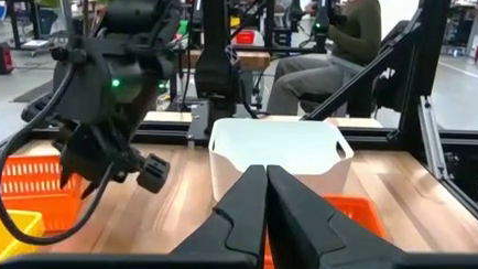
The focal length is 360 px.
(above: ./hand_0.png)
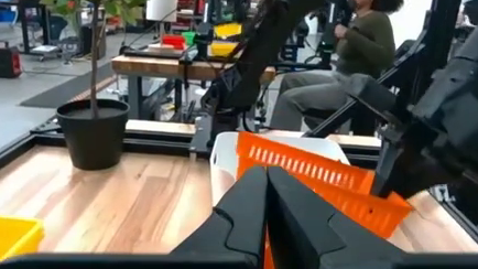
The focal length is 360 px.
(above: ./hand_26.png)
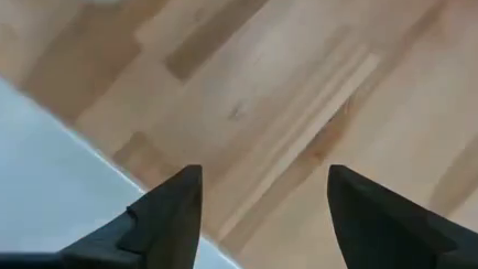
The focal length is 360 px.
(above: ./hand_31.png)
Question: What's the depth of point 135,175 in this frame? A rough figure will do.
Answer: 225 millimetres

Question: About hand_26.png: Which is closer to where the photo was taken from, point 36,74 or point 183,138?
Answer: point 183,138

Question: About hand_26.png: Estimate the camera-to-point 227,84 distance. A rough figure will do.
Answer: 647 millimetres

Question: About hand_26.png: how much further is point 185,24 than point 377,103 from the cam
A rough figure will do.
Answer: 1594 millimetres

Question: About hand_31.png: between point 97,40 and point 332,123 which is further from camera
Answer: point 332,123

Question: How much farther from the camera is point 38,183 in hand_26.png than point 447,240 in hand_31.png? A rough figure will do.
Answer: 496 millimetres

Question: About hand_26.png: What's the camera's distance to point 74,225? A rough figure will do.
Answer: 468 millimetres

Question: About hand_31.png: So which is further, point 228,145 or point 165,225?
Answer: point 228,145

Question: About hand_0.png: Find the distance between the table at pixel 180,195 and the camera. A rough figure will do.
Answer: 520 millimetres

